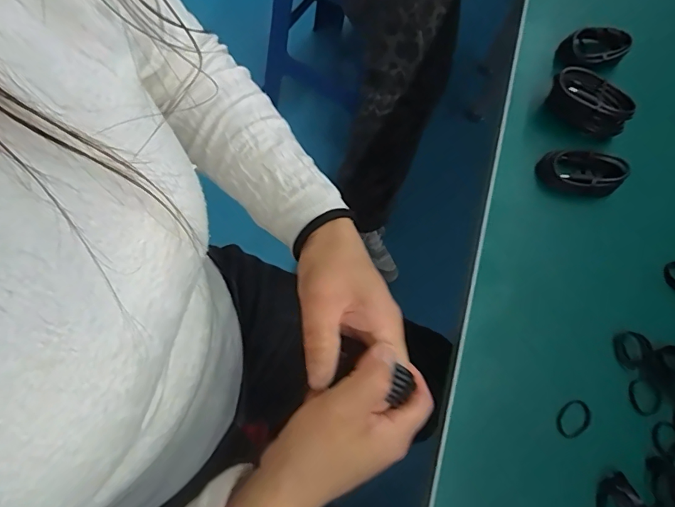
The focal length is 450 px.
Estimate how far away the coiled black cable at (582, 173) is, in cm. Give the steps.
Edges: (534, 169), (628, 176)
Actual size: about 8.6 cm
Size in pixels = sqrt((628 - 534)^2 + (176 - 169)^2) = 94 px
Depth = focal length * actual size / size in pixels = 450 * 8.6 / 94 = 41.2 cm
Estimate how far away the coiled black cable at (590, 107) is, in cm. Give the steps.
Edges: (553, 80), (624, 126)
Actual size: about 8.1 cm
Size in pixels = sqrt((624 - 553)^2 + (126 - 80)^2) = 85 px
Depth = focal length * actual size / size in pixels = 450 * 8.1 / 85 = 42.9 cm
